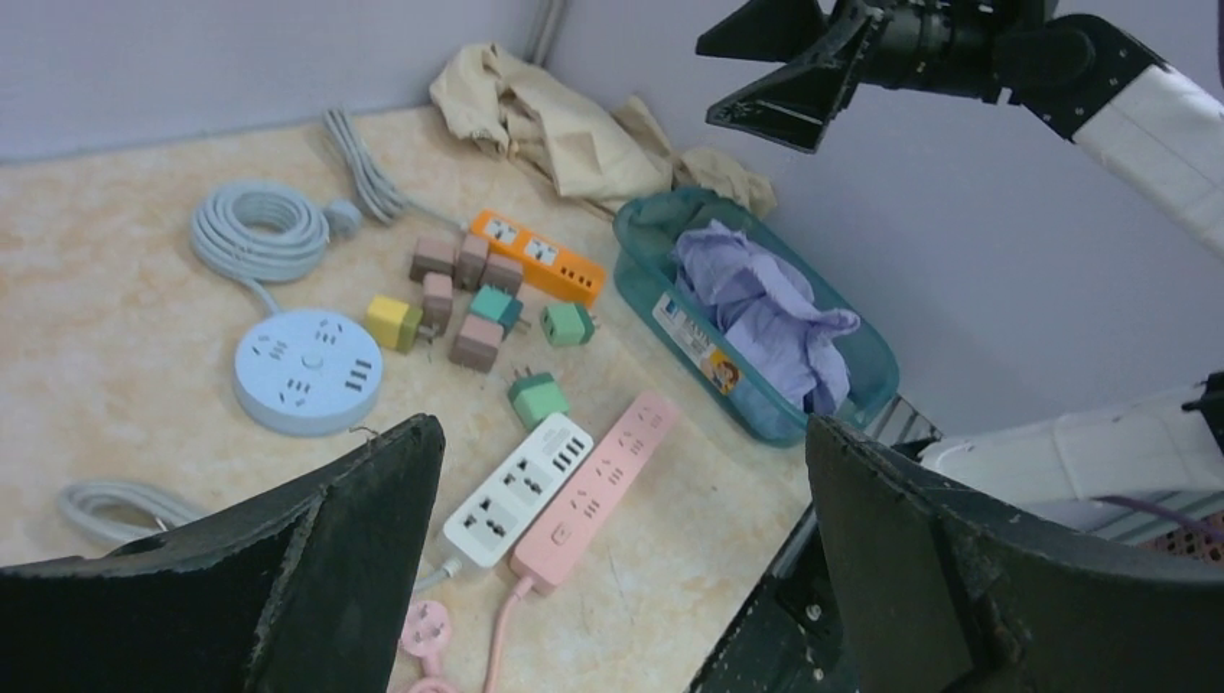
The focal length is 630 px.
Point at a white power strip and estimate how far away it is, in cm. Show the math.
Position in the image: (487, 526)
Endpoints: (494, 473), (538, 515)
Apparent size = √((538 − 494)² + (515 − 473)²) = 61 px
Physical size ≈ 4.9 cm
Depth = focal length × physical size ÷ apparent size = 630 × 4.9 ÷ 61 = 50.6 cm
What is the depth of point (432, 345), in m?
0.594
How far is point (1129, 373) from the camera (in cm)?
69.7
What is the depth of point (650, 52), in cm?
88.6
